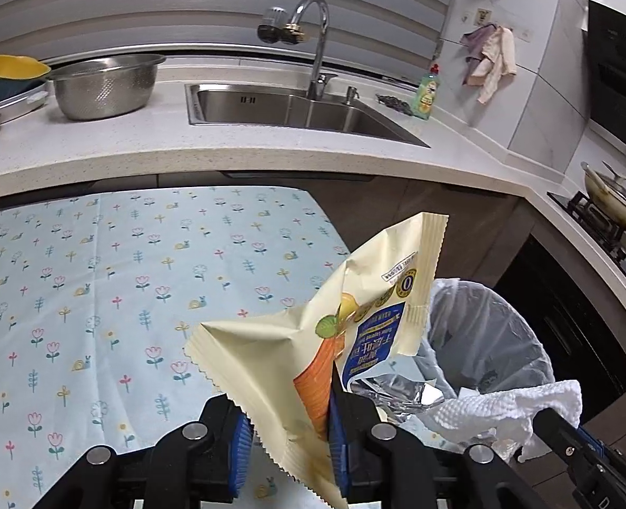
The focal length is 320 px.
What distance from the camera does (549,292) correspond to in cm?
81.7

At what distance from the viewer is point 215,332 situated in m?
0.095

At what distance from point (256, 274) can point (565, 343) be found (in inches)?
38.12

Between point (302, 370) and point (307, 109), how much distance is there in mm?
982

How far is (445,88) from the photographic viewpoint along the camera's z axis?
1.114 m

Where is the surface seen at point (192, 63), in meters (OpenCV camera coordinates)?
(-0.355, -0.601, 0.827)

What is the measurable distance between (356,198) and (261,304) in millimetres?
395

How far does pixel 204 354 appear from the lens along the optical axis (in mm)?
92

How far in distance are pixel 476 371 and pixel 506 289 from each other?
633 mm

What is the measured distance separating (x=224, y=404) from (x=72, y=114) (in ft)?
2.284

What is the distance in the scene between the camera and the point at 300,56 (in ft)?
3.164

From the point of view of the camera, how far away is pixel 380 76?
1.129 meters

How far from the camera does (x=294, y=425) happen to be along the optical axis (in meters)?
0.099

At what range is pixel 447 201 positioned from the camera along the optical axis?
2.534 feet

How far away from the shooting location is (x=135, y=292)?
308 millimetres

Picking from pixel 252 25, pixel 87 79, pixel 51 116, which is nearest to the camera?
pixel 87 79

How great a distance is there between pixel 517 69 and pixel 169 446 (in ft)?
4.049

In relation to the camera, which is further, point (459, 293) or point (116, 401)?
point (459, 293)

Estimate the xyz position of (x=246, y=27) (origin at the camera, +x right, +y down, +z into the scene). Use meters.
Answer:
(-0.193, -0.733, 0.838)

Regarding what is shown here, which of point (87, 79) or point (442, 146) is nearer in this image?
point (87, 79)

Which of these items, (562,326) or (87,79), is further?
(562,326)

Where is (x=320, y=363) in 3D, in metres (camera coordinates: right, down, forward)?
(0.003, 0.035, 0.100)

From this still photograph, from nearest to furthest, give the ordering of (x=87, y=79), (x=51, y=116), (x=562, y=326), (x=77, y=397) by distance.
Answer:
(x=77, y=397) → (x=87, y=79) → (x=51, y=116) → (x=562, y=326)
